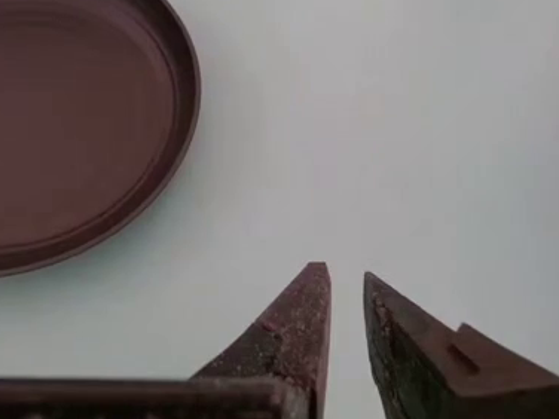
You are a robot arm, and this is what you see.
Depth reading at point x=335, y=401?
Roughly 23.1 centimeters.
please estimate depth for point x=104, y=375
Roughly 22.4 centimeters.
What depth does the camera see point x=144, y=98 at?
Roughly 26.9 centimeters.
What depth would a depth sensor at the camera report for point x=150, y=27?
Roughly 28.3 centimeters.
